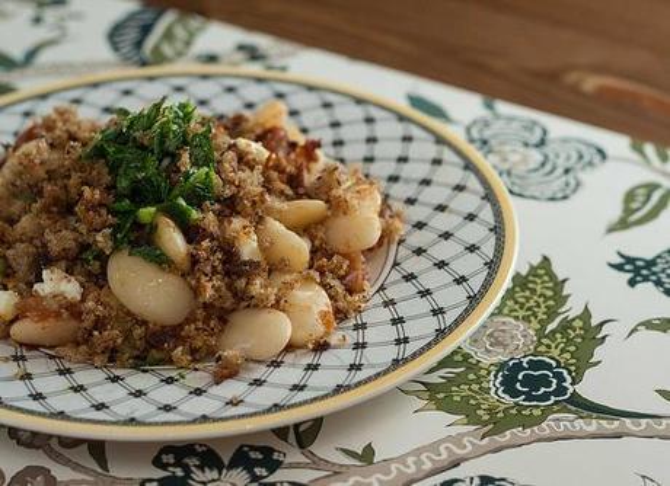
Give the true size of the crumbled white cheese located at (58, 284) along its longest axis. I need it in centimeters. 1.4 centimeters, roughly.
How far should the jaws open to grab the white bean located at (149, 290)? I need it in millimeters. Probably around 16 millimeters.
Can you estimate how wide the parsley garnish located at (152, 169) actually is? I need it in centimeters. I'd say 4.1 centimeters.
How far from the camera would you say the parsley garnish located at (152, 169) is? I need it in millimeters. The depth is 523 millimeters.
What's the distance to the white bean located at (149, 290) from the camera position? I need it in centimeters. Its depth is about 50.5 centimeters.
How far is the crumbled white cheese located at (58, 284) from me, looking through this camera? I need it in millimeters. Roughly 512 millimeters from the viewpoint.
